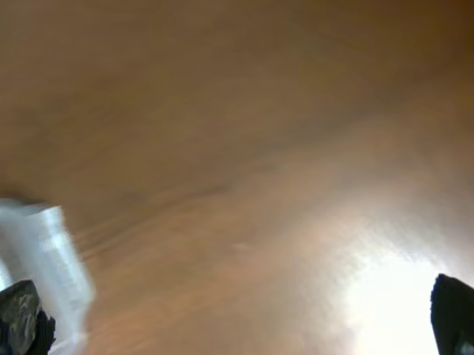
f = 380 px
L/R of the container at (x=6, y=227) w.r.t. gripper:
left
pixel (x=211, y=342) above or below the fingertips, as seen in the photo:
below
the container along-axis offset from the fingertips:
236 mm
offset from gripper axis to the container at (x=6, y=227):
212 mm to the left, 138 mm down
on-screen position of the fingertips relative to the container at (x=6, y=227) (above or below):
below
